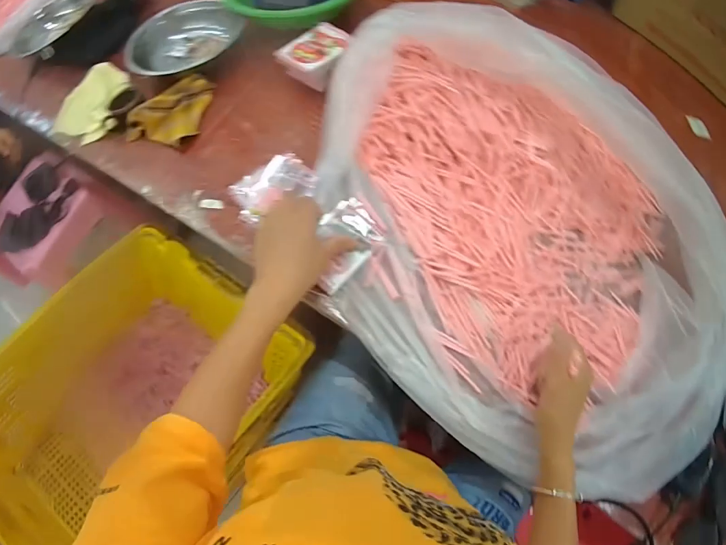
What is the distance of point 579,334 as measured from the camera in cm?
47.5

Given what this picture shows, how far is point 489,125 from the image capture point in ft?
1.65

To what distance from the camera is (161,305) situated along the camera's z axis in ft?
2.65

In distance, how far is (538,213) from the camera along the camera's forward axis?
518 mm

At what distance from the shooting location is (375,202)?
520 millimetres

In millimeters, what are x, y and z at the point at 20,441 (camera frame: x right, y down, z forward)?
(-700, 345, 603)

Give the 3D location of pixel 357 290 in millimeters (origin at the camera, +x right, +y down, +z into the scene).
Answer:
(-6, 21, 492)

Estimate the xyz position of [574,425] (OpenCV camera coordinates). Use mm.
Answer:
(230, 148, 379)

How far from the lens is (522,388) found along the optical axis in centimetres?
44.9

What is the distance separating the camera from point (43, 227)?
2.471 ft

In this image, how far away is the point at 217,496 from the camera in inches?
13.07

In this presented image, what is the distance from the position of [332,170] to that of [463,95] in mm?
200

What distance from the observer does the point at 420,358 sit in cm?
46.7

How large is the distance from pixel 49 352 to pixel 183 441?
52.0 cm

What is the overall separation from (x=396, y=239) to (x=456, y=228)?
3.03 inches

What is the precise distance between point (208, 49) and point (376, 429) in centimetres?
68.6
